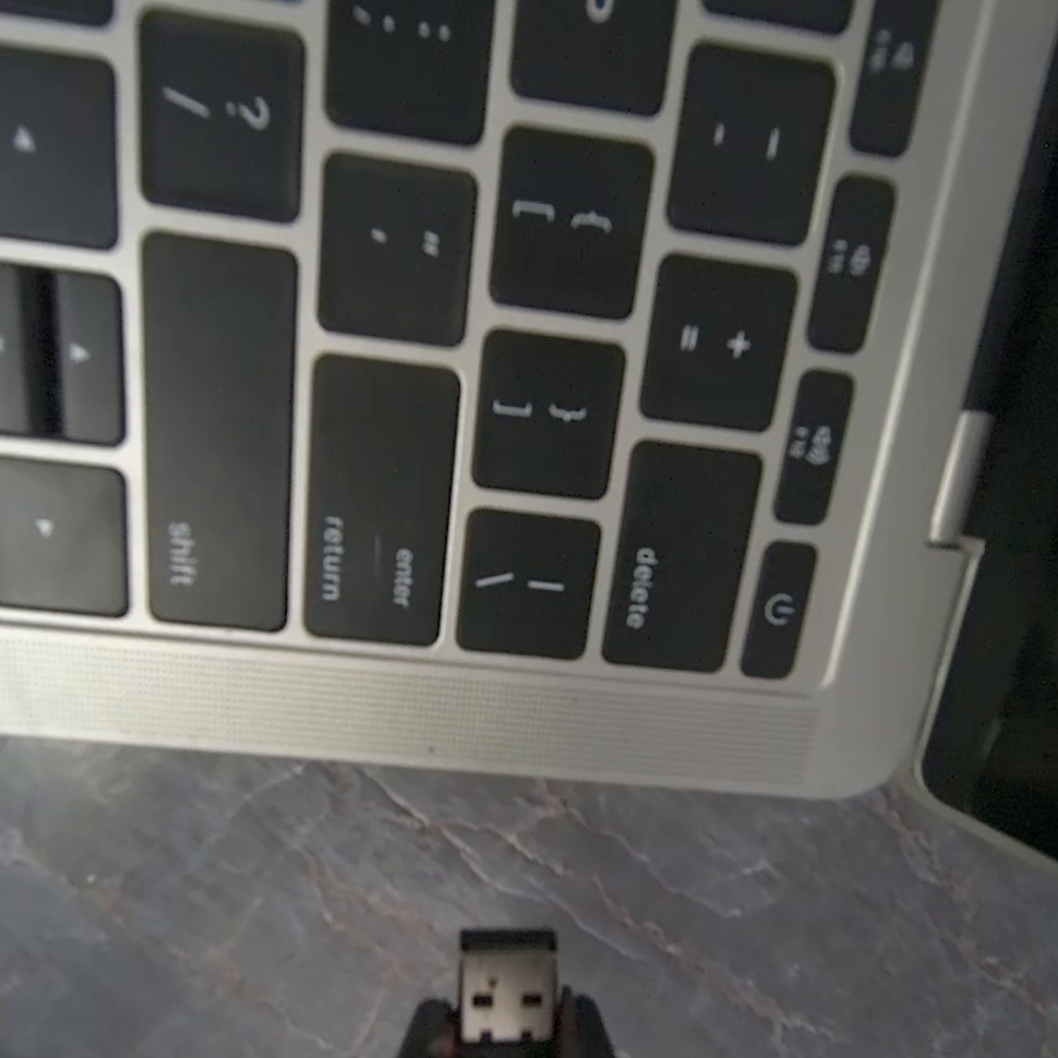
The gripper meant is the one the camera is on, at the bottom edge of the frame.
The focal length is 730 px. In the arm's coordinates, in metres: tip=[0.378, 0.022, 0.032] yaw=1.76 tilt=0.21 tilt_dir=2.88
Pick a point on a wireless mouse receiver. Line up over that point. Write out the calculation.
Wireless mouse receiver: at (509, 997)
Where the gripper would land: (495, 1049)
Error right in the image ≈ 0.002 m
Error up in the image ≈ 0.010 m
Image right, in the arm's axes = (cos(yaw), sin(yaw)) = (cos(1.76), sin(1.76)) = (-0.188, 0.982)
Image up, in the arm's axes = (-sin(yaw), cos(yaw)) = (-0.982, -0.188)
Move = error right · image right + error up · image up = 0.002 · (-0.188, 0.982) + 0.010 · (-0.982, -0.188) = (-0.010, 0.000) m
Target = tip + move = (0.378, 0.022) + (-0.010, 0.000) = (0.368, 0.022) m
Length of the move = √((-0.010)² + 0.000²) = 0.010 m
Lined up already (within 0.02 m)? 0.010 < 0.02, so yes
